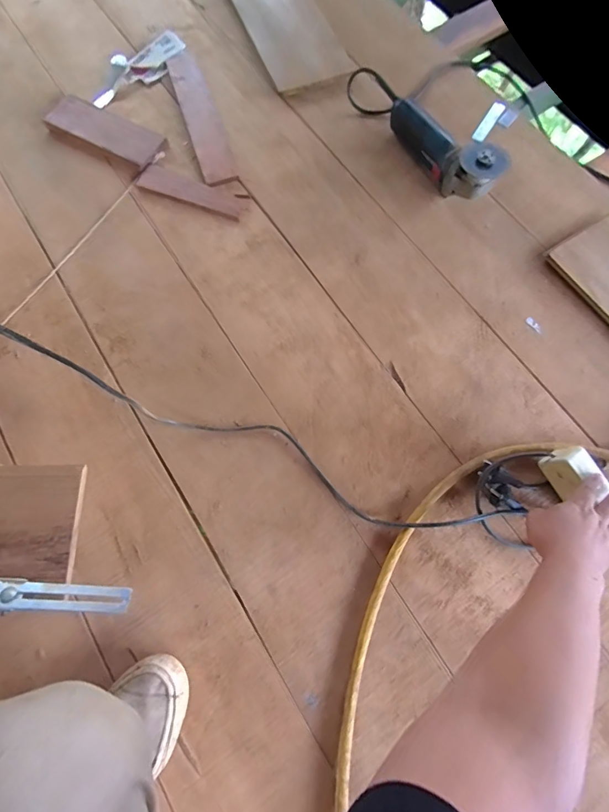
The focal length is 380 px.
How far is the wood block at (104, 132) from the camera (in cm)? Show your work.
Opposite edges: (51, 107), (156, 155)
Real span ≈ 23.4 cm
Span in pixels = √((156 − 51)² + (155 − 107)²) = 115 px
Depth = focal length × real span / span in pixels = 380 × 23.4 / 115 = 77.3 cm
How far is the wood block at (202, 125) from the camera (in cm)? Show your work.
Opposite edges: (180, 52), (223, 182)
Real span ≈ 28.8 cm
Span in pixels = √((223 − 180)² + (182 − 52)²) = 137 px
Depth = focal length × real span / span in pixels = 380 × 28.8 / 137 = 79.9 cm
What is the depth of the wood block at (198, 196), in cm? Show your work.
Opposite edges: (140, 174), (245, 209)
Real span ≈ 21.8 cm
Span in pixels = √((245 − 140)² + (209 − 174)²) = 111 px
Depth = focal length × real span / span in pixels = 380 × 21.8 / 111 = 74.6 cm
